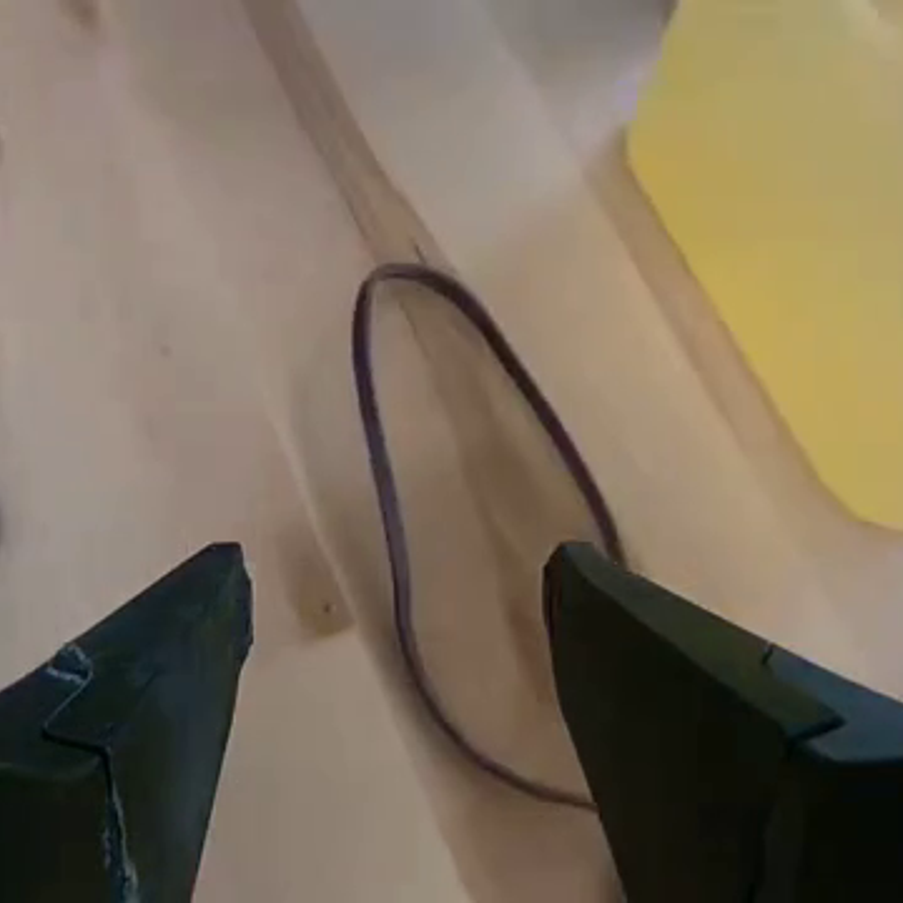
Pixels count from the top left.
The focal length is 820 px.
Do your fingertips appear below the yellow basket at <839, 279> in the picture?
Yes
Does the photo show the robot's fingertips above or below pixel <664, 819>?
Above
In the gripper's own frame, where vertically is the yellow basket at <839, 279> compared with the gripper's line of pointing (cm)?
3.4 centimetres up
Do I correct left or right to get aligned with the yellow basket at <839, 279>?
Right
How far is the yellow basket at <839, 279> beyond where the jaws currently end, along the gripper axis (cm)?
4.4 centimetres
